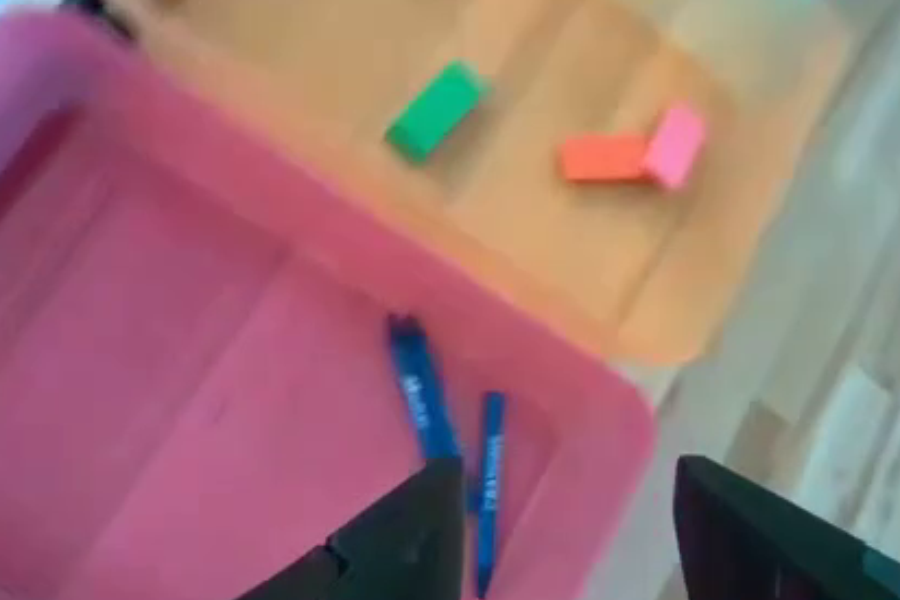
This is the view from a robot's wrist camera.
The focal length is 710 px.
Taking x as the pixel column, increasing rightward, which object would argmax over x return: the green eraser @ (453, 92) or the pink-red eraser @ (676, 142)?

The pink-red eraser.

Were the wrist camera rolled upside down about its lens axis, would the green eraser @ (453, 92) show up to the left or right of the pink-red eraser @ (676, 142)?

Right.

